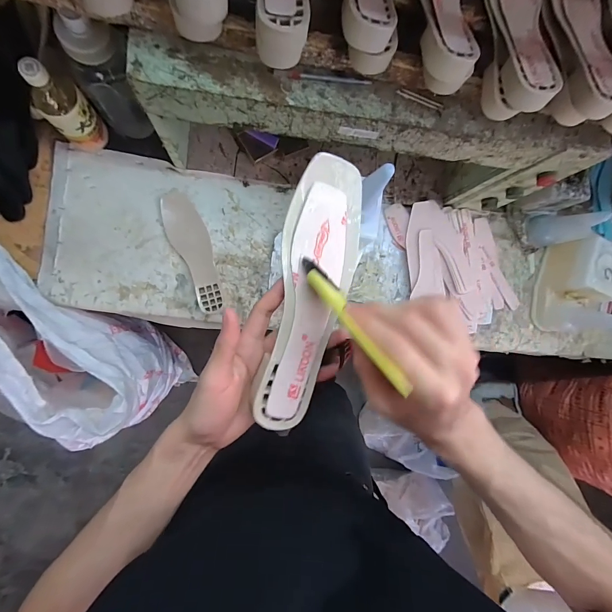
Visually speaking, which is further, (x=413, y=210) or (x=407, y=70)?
(x=413, y=210)

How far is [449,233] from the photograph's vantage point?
721mm

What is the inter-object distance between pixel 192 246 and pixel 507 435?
115.2cm

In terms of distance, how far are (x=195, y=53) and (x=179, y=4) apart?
2.60 inches

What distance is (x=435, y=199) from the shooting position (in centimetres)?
72.2

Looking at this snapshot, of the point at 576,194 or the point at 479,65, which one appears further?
the point at 576,194

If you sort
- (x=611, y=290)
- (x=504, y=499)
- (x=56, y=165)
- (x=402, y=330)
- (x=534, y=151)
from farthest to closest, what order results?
(x=611, y=290) > (x=56, y=165) > (x=534, y=151) > (x=504, y=499) > (x=402, y=330)

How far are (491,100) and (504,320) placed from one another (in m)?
0.52

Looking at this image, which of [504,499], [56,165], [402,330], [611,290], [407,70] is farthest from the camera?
[611,290]

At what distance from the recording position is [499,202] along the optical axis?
0.68 meters

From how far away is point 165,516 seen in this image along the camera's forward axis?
0.31 metres

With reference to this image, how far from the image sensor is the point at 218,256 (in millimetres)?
672

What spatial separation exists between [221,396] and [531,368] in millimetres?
1325

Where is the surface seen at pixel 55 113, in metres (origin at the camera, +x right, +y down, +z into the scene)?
(-0.390, -0.299, 0.514)

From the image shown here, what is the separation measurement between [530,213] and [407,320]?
715 millimetres

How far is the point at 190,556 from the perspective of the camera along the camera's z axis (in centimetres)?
27.3

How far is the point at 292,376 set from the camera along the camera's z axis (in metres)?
0.30

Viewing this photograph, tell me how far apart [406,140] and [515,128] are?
0.15m

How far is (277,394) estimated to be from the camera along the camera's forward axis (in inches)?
11.83

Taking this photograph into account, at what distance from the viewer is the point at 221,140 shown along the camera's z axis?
0.66 meters

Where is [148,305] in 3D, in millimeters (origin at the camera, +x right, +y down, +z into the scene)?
(-316, -2, 661)

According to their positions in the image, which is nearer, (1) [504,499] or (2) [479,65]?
(1) [504,499]

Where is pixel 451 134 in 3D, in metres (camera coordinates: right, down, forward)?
(0.202, -0.239, 0.459)
